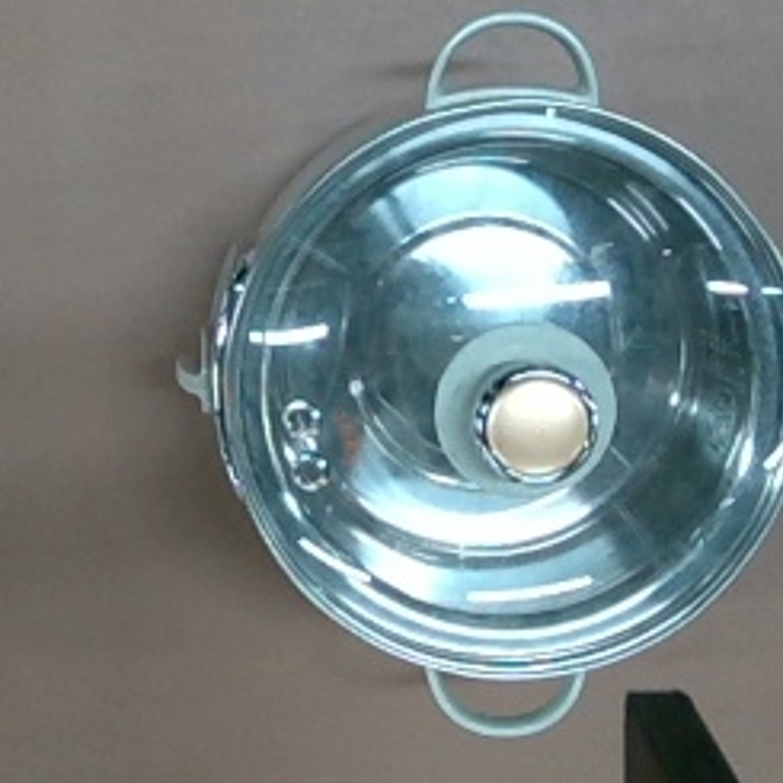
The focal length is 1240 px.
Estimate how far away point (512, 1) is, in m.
0.62
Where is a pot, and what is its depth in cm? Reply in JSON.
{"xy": [496, 375], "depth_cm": 47.3}
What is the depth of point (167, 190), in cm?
62.8
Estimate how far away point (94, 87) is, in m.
0.62
